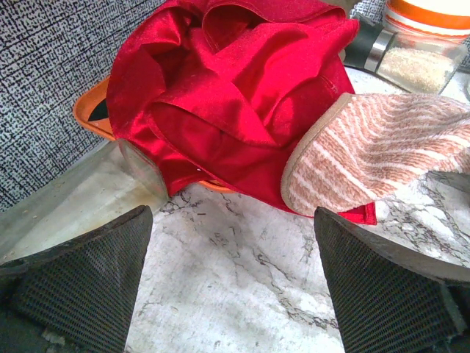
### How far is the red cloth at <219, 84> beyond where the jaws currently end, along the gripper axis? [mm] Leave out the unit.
127

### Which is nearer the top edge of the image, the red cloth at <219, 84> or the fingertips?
the red cloth at <219, 84>

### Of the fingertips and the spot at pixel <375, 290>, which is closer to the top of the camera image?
the fingertips

